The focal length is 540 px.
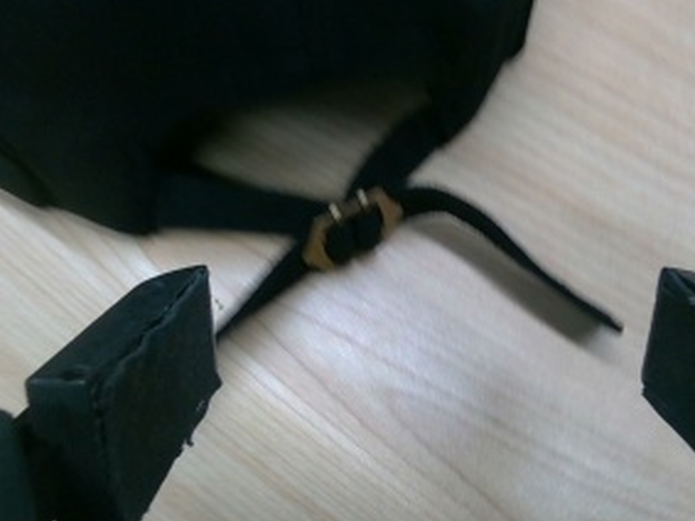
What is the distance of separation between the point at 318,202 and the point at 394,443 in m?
0.065

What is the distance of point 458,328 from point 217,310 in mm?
67

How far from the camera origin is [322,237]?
137 mm

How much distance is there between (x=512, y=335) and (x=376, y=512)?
0.192 feet

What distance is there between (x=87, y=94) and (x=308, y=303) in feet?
0.242

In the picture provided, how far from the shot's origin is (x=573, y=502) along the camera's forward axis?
13.2 centimetres

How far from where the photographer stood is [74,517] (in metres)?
0.065

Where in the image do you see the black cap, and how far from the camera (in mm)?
(170,74), 121 mm

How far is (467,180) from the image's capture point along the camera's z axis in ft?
0.540

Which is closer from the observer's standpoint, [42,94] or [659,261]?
[42,94]

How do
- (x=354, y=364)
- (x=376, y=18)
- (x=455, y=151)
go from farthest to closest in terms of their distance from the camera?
(x=455, y=151) > (x=354, y=364) > (x=376, y=18)

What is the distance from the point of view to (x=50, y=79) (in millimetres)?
122

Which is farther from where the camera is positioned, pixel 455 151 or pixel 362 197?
pixel 455 151

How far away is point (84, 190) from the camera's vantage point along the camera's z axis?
0.475ft

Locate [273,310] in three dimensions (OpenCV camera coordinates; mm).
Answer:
(-20, 14, 149)

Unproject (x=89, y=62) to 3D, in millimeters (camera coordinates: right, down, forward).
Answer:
(-56, -43, 119)

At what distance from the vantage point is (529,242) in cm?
15.7

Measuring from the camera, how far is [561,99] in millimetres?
176
